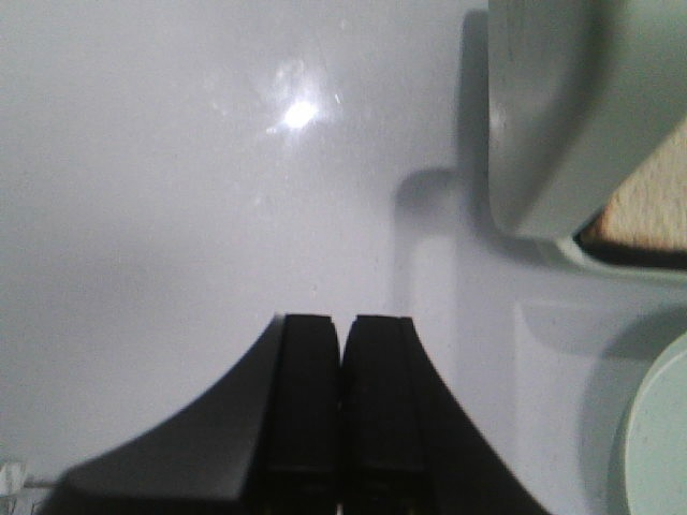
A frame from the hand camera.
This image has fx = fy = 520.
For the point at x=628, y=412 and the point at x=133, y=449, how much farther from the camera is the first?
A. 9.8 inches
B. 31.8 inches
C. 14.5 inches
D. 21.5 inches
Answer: A
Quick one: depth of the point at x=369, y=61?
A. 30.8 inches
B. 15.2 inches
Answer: B
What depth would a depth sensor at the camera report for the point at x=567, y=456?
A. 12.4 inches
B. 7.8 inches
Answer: A
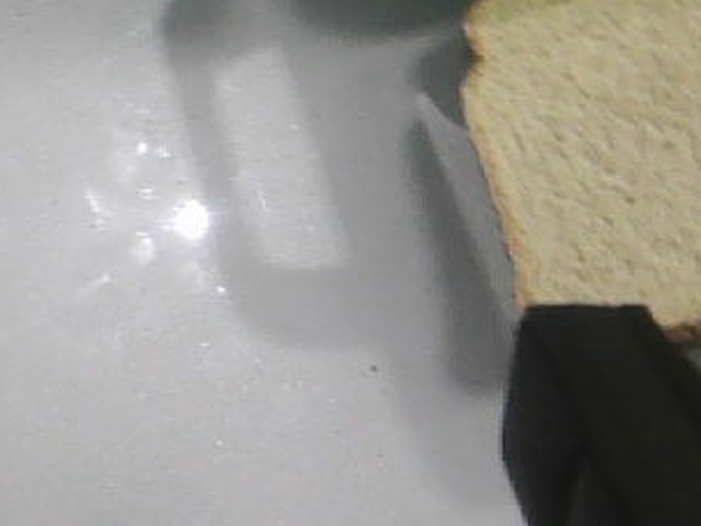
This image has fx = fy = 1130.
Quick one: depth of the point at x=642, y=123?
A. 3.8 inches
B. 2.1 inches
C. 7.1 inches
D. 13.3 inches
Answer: D
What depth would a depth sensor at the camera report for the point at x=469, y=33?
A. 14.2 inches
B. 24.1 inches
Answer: A
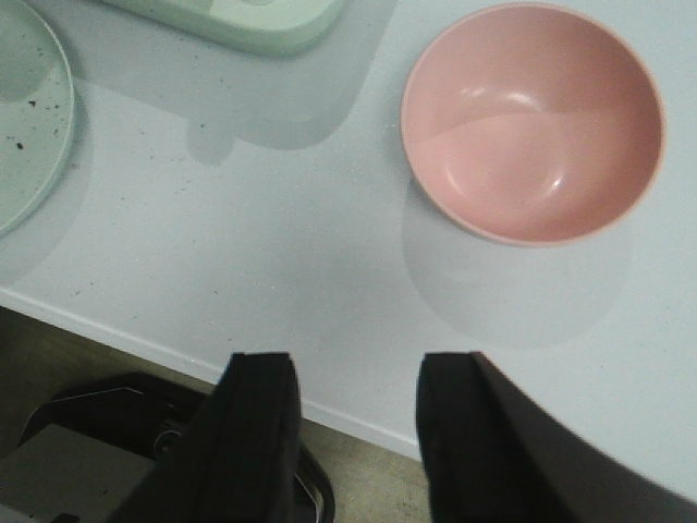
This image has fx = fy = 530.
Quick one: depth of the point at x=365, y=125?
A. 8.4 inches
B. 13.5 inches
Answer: B
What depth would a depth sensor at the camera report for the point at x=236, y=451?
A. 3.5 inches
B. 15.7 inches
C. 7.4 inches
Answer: A
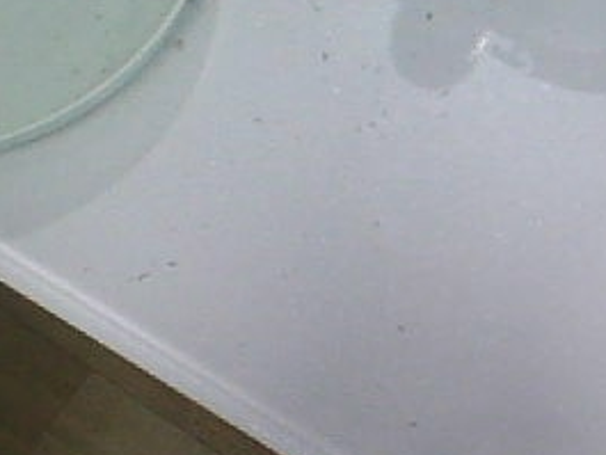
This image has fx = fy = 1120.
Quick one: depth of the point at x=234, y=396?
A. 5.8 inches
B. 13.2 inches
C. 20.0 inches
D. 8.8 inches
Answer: B
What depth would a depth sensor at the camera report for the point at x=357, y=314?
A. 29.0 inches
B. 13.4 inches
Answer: B
